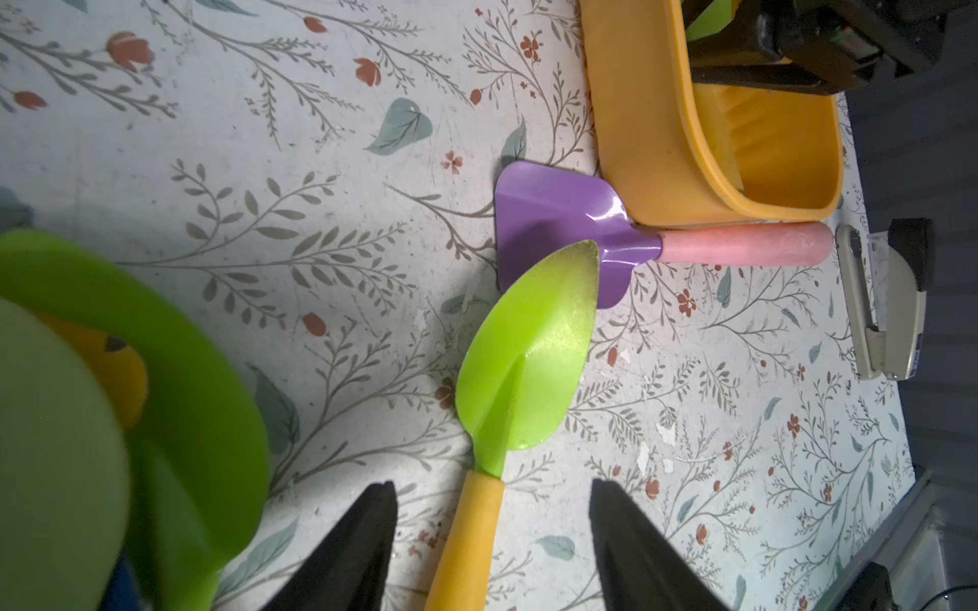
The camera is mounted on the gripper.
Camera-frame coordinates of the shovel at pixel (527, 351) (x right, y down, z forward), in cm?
(1.7, 1.8, 14.4)
